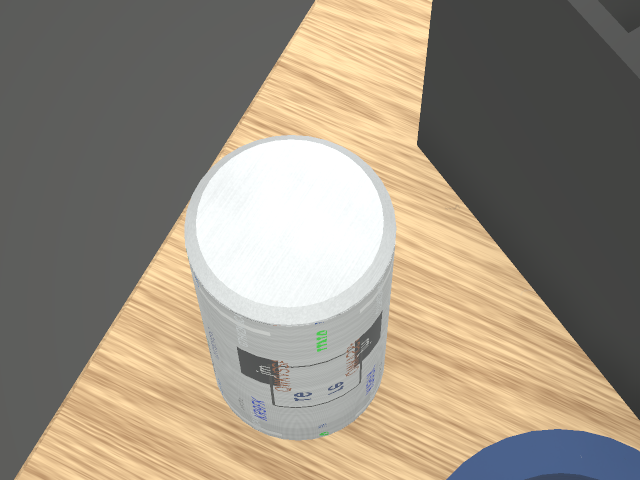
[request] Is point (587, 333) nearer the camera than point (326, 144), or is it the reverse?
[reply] point (326, 144)
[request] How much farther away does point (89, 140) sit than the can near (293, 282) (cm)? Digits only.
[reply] 104.6
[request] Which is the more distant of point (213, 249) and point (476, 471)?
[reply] point (476, 471)
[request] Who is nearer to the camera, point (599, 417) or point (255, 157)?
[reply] point (255, 157)
